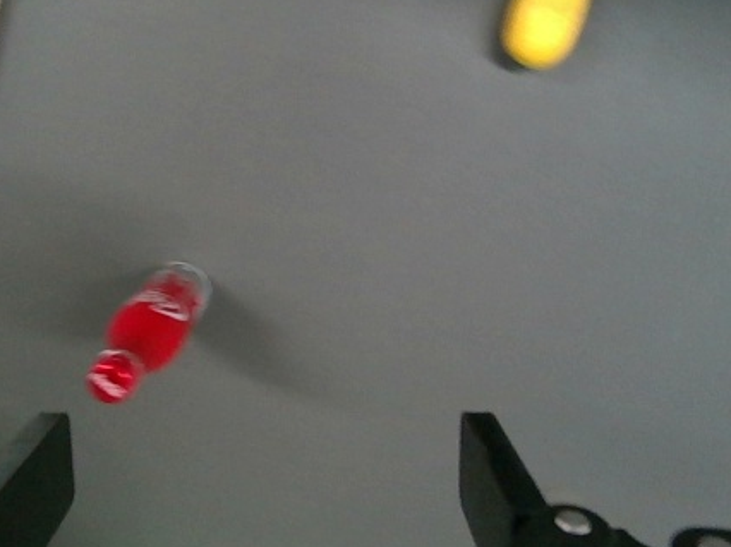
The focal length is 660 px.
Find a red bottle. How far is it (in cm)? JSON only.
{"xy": [148, 328], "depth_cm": 46.0}
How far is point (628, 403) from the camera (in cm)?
59.2
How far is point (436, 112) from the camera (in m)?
0.55
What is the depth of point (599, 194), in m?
0.56
